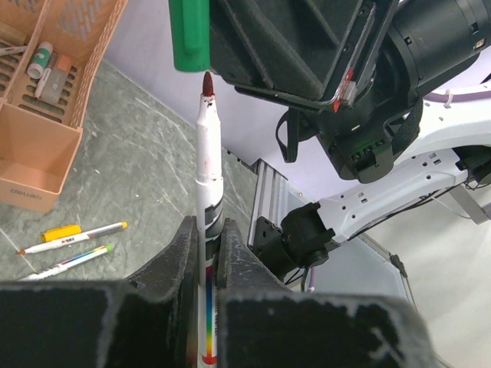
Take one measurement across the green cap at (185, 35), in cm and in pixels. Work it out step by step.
Actual size ~ 1.0 cm
Edge pixels: (172, 36), (209, 35)
Apparent size = sqrt((209 - 172)**2 + (36 - 35)**2) = 37 px
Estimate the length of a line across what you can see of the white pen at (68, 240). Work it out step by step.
Actual size ~ 13.3 cm
Edge pixels: (19, 254), (127, 224)
Apparent size = sqrt((127 - 19)**2 + (254 - 224)**2) = 112 px
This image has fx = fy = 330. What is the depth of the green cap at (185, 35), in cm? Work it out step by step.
Depth = focal length * actual size / apparent size = 330 * 1.0 / 37 = 8.9 cm
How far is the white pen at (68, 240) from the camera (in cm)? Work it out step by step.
Depth = focal length * actual size / apparent size = 330 * 13.3 / 112 = 39.2 cm
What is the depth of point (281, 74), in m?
0.133
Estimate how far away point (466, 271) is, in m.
1.193
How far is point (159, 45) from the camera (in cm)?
67.8
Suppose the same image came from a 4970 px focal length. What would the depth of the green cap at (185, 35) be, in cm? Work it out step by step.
Depth = focal length * actual size / apparent size = 4970 * 1.0 / 37 = 134.3 cm
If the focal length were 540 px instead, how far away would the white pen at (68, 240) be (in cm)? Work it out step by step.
Depth = focal length * actual size / apparent size = 540 * 13.3 / 112 = 64.1 cm
